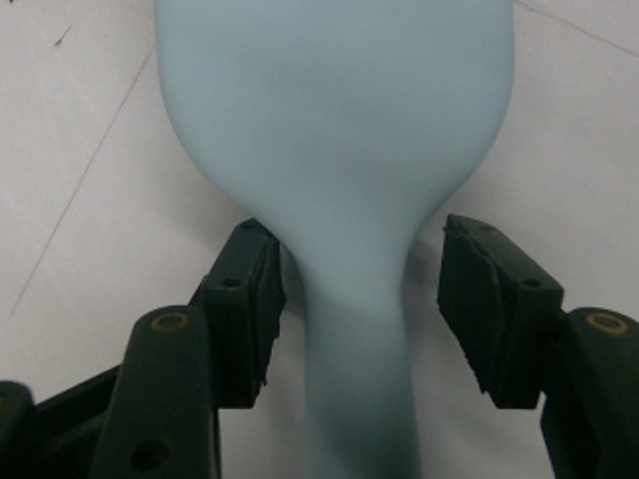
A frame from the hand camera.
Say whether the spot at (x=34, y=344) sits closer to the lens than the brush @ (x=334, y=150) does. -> no
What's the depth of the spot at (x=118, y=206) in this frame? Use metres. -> 0.116 m
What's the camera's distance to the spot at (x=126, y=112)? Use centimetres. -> 11.7 cm
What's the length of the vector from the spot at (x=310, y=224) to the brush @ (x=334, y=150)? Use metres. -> 0.015 m
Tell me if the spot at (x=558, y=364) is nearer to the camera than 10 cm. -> yes
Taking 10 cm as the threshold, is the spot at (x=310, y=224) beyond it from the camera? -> no
